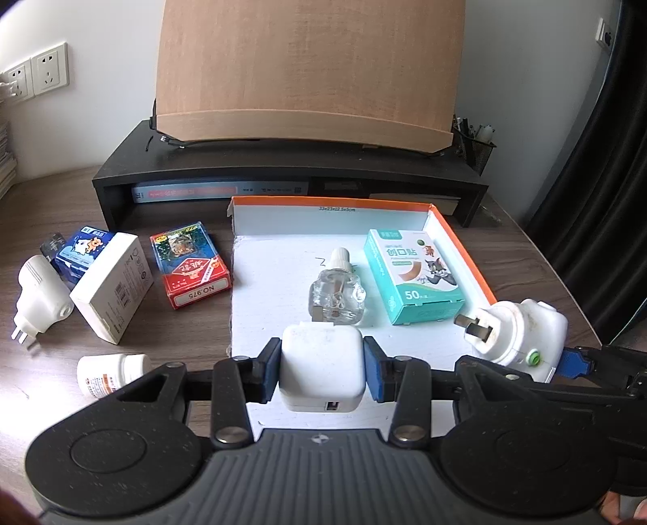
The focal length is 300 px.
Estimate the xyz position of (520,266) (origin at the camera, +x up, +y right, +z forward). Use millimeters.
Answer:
(14, 289, 367)

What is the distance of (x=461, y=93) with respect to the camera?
45.5 cm

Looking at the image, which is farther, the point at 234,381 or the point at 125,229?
the point at 125,229

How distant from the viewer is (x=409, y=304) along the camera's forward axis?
24.3 cm

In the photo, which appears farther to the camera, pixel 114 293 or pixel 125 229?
pixel 125 229

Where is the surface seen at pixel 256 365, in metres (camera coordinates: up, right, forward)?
(-0.034, -0.024, 0.108)

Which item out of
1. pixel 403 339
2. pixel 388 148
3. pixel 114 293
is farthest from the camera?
pixel 388 148

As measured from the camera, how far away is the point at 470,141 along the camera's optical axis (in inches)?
17.77

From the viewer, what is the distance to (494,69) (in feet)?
1.358

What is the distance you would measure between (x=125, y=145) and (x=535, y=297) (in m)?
0.571

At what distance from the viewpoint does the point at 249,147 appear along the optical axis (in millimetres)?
314

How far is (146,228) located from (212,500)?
342mm

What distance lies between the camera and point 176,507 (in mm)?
36

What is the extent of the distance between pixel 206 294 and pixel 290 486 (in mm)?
232

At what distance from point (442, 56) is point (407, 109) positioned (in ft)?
0.327

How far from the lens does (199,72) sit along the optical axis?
0.863 ft

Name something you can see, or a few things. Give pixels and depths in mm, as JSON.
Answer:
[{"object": "charger", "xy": [322, 366], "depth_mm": 130}, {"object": "tray", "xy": [461, 250], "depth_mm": 283}]

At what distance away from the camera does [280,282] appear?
28.0 cm
